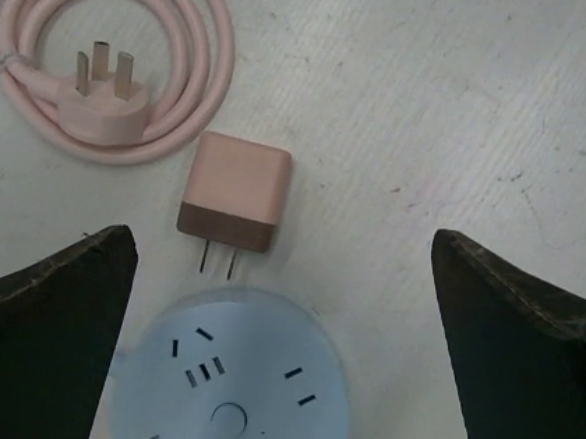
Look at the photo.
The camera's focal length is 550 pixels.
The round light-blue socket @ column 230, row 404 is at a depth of 23 centimetres.
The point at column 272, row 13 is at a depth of 25 centimetres.
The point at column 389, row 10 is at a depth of 25 centimetres.
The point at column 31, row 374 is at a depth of 10 centimetres.
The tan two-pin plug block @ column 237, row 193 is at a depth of 23 centimetres.
